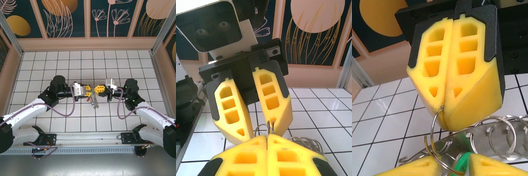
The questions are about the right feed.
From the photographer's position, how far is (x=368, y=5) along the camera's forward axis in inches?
26.15

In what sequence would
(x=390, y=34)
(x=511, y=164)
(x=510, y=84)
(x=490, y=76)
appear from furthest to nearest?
(x=390, y=34)
(x=510, y=84)
(x=511, y=164)
(x=490, y=76)

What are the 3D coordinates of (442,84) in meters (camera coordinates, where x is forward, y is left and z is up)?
(0.094, -0.001, 0.002)

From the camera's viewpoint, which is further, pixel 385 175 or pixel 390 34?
pixel 390 34

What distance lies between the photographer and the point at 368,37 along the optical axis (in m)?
0.739

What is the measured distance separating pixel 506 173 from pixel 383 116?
1.813ft

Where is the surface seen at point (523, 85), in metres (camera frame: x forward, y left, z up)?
(0.453, -0.207, 0.007)

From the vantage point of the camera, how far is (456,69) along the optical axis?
0.320 ft

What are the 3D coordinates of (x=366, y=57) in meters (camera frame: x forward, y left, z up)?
(0.796, 0.304, 0.125)

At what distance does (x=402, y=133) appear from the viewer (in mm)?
490

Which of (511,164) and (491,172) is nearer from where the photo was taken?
(491,172)

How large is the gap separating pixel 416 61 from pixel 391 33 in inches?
25.86

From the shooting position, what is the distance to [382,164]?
43.3 cm

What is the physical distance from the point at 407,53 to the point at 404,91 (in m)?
0.183

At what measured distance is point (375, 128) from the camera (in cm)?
55.2

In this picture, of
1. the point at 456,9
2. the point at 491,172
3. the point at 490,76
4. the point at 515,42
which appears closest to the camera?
the point at 491,172

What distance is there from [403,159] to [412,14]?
1.171 ft

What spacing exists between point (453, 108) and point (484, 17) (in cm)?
5.7

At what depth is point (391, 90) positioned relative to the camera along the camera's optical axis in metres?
0.687

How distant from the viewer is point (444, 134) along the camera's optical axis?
42.9cm

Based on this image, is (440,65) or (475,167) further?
(440,65)

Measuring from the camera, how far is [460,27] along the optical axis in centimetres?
10.9

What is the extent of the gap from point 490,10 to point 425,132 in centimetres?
39.1
